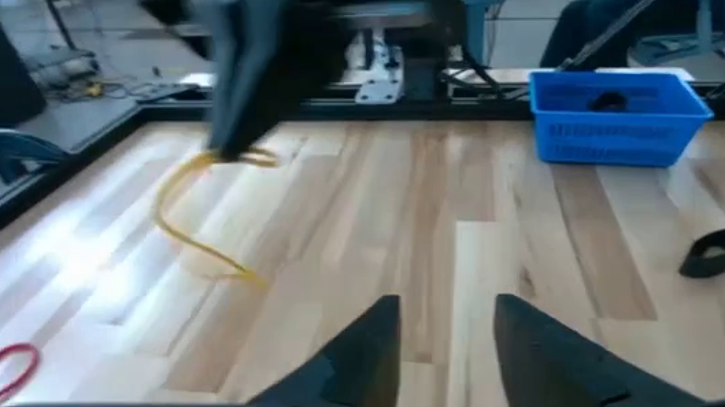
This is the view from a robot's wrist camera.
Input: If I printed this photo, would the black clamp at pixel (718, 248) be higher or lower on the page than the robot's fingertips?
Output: Higher.
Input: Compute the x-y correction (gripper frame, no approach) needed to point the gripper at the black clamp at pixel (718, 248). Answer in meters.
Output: 0.211 meters to the right, 0.059 meters down.
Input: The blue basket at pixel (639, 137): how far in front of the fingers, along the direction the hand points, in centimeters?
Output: Roughly 31.4 centimeters.
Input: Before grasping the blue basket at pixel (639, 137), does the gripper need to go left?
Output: No.
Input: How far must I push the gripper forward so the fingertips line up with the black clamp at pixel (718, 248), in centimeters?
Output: Roughly 20.1 centimeters.
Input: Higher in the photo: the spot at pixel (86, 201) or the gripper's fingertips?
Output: The spot at pixel (86, 201).
